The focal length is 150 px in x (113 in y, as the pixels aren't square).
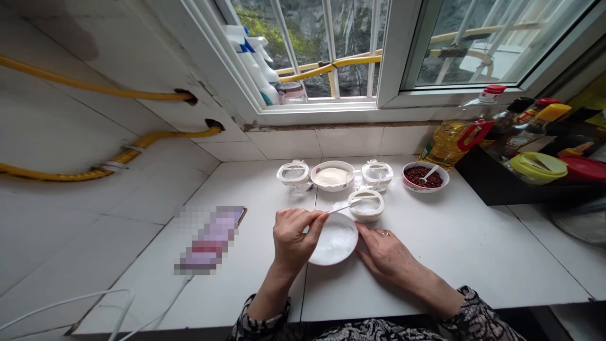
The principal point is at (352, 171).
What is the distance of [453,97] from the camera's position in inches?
15.07

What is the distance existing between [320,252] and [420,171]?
0.353 m

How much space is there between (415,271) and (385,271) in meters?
0.048

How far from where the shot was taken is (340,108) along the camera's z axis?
1.332 feet

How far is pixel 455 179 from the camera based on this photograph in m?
0.459

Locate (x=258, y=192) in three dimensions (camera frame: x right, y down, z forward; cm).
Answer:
(-28.4, 8.4, 44.9)

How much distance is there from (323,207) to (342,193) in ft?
0.243

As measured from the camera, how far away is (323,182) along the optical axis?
406mm

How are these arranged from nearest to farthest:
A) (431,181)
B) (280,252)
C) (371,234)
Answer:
(280,252) → (371,234) → (431,181)

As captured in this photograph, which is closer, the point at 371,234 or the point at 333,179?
the point at 371,234

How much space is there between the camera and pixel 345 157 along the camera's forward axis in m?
0.529

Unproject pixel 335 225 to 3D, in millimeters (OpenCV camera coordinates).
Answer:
(-42, 172, 360)

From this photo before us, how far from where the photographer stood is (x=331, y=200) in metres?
0.410

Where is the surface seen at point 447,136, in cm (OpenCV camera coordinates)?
(24.1, -12.0, 37.8)

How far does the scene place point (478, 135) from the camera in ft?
1.117

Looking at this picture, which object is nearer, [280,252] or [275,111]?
[280,252]

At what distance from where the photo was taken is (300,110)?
1.347 ft

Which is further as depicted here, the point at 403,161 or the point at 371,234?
the point at 403,161

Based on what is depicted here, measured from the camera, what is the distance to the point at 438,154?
1.445ft

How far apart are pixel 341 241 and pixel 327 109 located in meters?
0.429

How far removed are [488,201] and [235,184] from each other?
28.76 inches

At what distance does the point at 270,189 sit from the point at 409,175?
418 mm

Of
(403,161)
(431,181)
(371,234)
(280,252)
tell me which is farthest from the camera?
(403,161)
